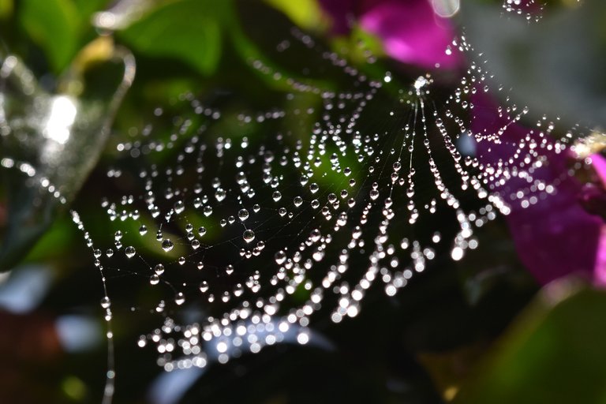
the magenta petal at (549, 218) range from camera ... 149 millimeters
